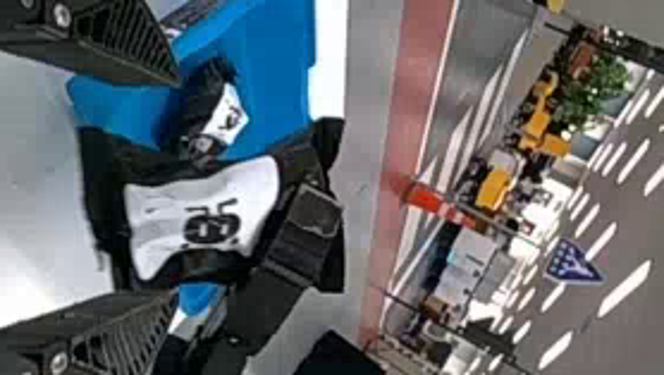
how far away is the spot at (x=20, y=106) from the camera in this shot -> 36.5 centimetres.
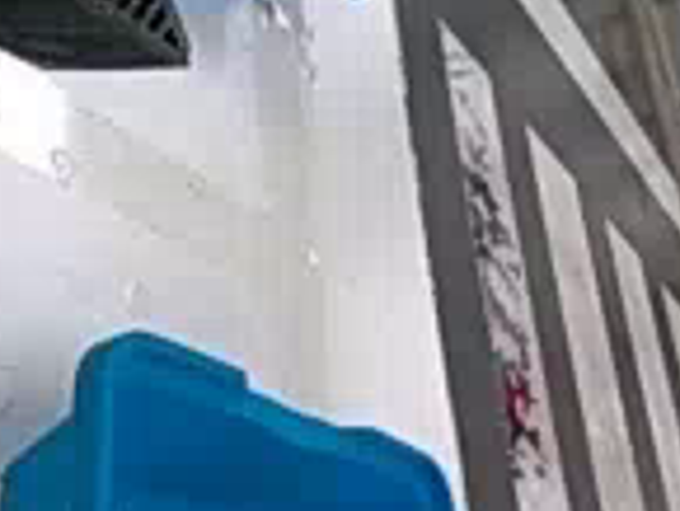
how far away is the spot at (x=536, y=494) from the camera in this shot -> 288.7 centimetres.
